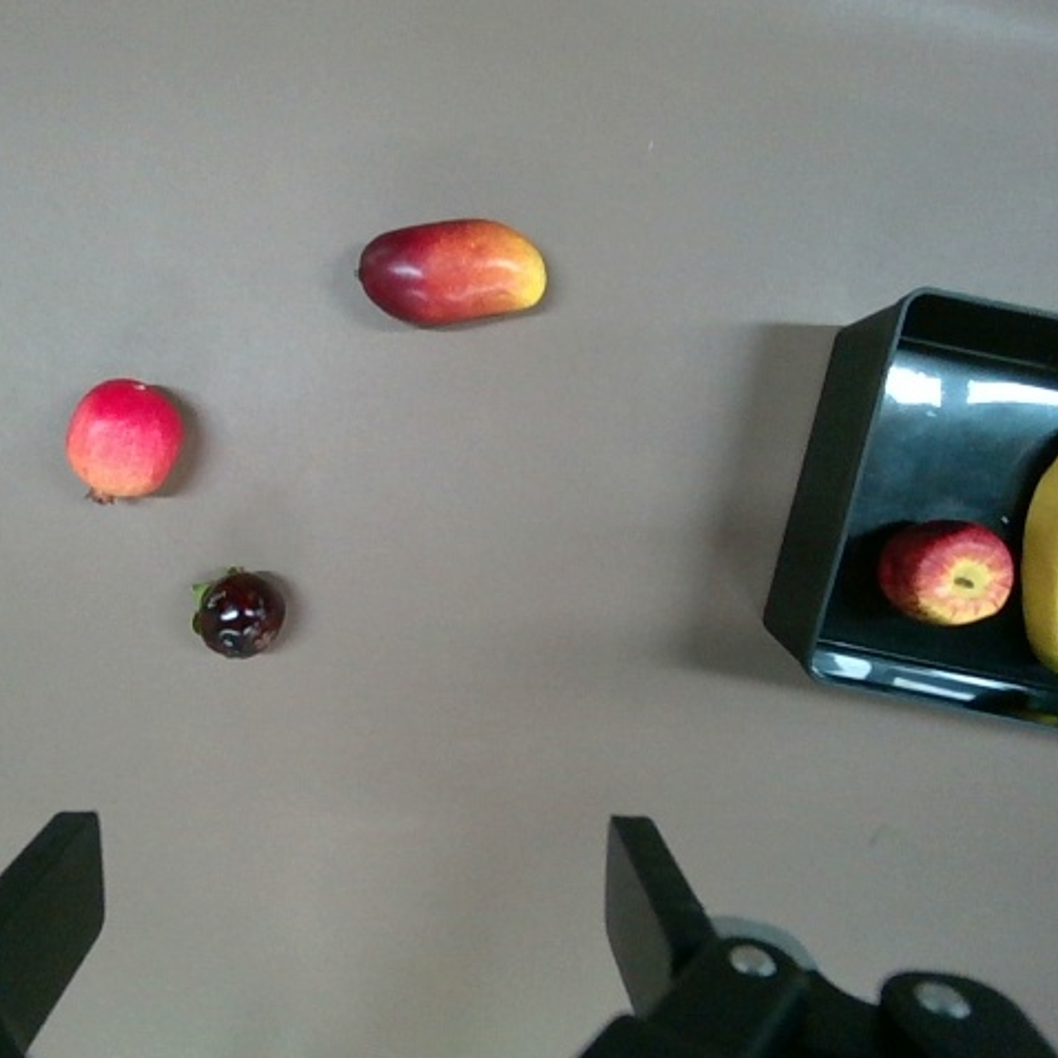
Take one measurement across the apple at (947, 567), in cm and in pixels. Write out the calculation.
Real size ~ 6.8 cm
Edge pixels: (947, 521), (947, 625)
Apparent size = 625 - 521 = 104 px
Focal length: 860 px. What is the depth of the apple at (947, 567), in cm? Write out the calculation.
Distance from the camera = focal length * real size / apparent size = 860 * 6.8 / 104 = 56.2 cm
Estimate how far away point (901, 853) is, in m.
0.640
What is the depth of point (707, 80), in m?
0.574
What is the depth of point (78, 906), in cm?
14.2
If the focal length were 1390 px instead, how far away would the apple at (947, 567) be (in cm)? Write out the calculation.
Distance from the camera = focal length * real size / apparent size = 1390 * 6.8 / 104 = 90.9 cm
